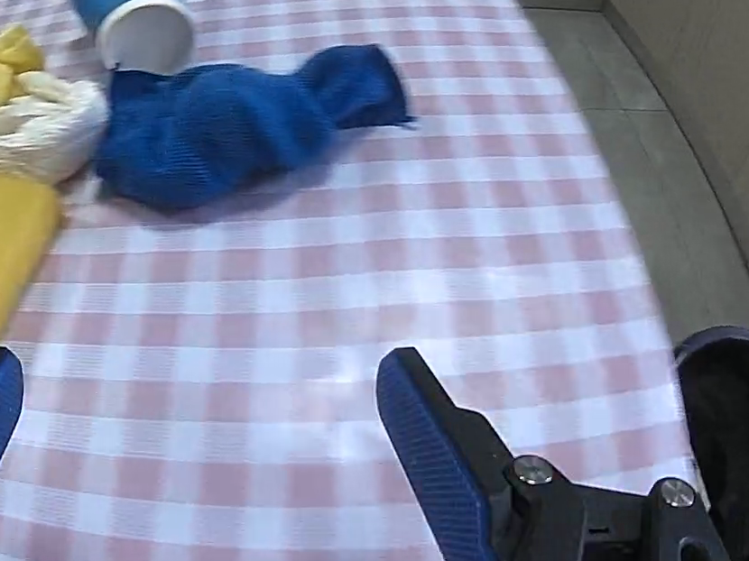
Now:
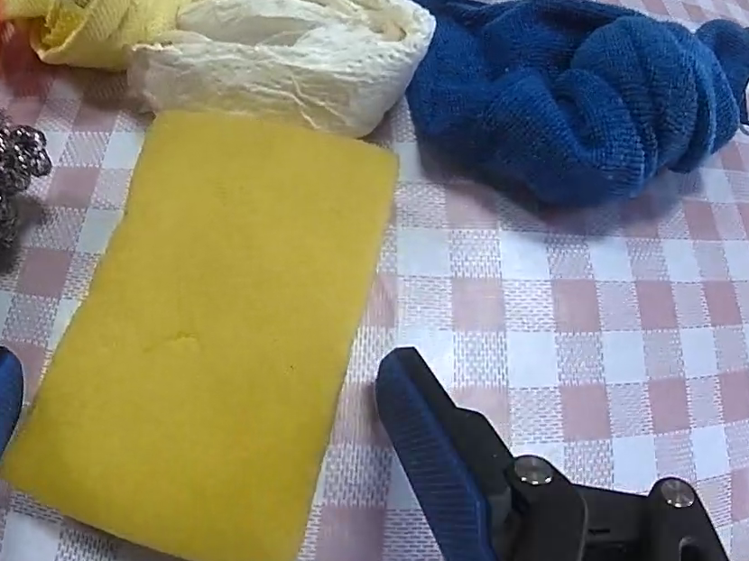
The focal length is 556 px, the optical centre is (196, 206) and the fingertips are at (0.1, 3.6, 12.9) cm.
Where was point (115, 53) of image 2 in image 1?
out of view
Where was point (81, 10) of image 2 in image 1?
out of view
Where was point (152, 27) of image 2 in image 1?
out of view
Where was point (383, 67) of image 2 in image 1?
[47, 139]
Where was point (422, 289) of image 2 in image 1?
[74, 262]
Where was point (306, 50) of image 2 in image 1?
[14, 136]
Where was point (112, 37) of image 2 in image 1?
out of view
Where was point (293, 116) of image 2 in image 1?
[8, 173]
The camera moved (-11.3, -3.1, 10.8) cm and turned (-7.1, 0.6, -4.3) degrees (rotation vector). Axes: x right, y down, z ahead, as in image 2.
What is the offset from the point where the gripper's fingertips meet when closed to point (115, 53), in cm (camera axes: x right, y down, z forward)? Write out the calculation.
In image 1: out of view, so can't triangulate
Depth: about 16.6 cm
Right of the camera: about -2.5 cm
Down from the camera: about -4.7 cm
Offset = (right, down, depth) - fingertips = (-2.5, -4.7, 16.6) - (0.1, 3.6, 12.9) = (-2.6, -8.3, 3.7) cm
Between the fingers? no
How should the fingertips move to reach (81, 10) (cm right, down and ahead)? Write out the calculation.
In image 1: out of view, so can't triangulate
Depth: about 15.9 cm
Right of the camera: about -3.5 cm
Down from the camera: about -6.0 cm
Offset = (right, down, depth) - fingertips = (-3.5, -6.0, 15.9) - (0.1, 3.6, 12.9) = (-3.6, -9.6, 3.0) cm
Between the fingers? no
